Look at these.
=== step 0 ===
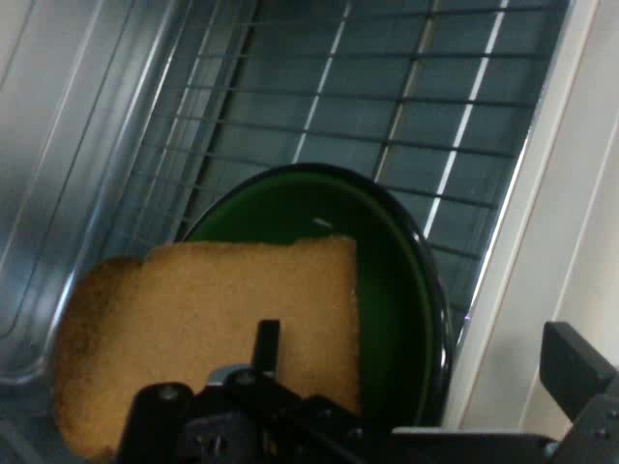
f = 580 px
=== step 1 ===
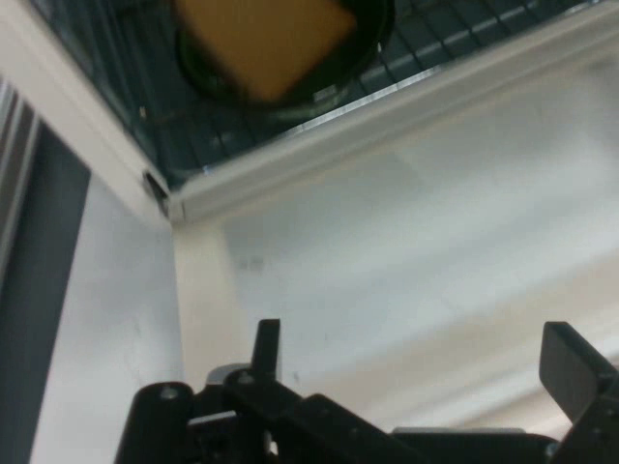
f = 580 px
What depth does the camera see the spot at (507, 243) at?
16.5 in
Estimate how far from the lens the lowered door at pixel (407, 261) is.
16.8 in
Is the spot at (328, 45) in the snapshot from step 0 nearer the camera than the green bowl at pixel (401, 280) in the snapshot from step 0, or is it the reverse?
the green bowl at pixel (401, 280) in the snapshot from step 0
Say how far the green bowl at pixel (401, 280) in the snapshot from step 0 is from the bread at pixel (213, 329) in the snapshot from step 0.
3.5 in
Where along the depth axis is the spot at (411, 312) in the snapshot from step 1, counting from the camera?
16.1 in
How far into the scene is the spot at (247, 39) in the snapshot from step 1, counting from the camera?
16.6 in
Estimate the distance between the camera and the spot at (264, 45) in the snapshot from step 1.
16.7 in
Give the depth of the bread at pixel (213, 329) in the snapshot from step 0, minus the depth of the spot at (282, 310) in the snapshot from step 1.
-6.4 in
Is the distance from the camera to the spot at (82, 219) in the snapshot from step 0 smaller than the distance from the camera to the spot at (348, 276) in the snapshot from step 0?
no
